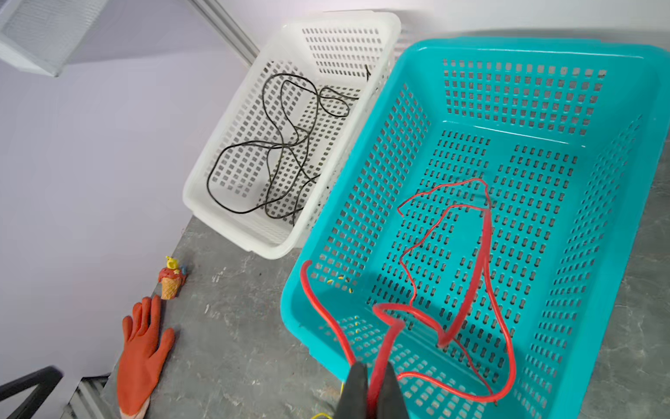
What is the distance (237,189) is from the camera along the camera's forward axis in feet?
1.780

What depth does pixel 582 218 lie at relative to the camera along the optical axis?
26.1 centimetres

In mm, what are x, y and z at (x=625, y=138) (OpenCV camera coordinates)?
(256, -58, 230)

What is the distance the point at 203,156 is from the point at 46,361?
1.502 ft

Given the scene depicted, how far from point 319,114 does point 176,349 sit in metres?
0.459

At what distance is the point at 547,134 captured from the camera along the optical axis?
0.322m

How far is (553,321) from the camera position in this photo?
23.2 cm

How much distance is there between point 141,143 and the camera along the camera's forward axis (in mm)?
618

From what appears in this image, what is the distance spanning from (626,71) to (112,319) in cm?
87.7

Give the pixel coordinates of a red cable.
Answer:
(483, 252)

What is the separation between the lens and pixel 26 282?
54.0 cm

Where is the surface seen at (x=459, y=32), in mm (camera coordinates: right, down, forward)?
(184, -243, 412)

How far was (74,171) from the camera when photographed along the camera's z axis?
1.815 feet

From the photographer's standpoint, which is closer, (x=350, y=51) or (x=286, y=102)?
(x=350, y=51)

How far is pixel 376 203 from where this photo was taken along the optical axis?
1.228 feet

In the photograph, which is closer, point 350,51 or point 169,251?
point 350,51

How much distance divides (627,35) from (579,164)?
0.160 metres

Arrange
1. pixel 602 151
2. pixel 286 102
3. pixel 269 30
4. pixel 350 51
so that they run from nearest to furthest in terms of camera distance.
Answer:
1. pixel 602 151
2. pixel 350 51
3. pixel 286 102
4. pixel 269 30
